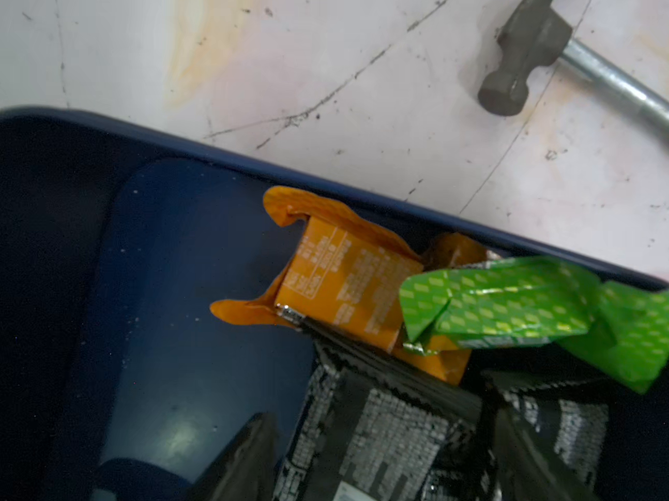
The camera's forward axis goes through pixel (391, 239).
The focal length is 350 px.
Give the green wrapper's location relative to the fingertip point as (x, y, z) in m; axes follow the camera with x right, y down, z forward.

(0.041, -0.034, 0.001)

